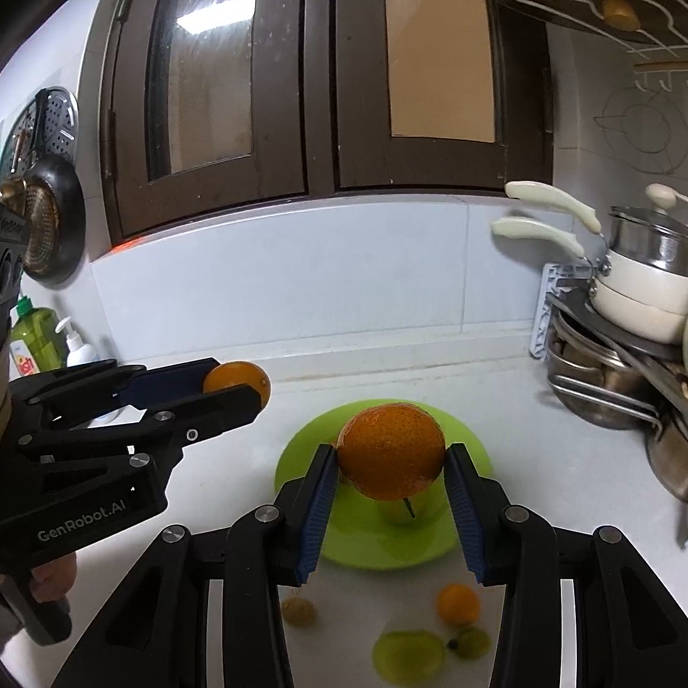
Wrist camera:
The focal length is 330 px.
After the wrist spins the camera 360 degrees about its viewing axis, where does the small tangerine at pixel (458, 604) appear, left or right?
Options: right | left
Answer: right
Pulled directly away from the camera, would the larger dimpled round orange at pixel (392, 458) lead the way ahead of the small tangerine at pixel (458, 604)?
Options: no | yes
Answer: no
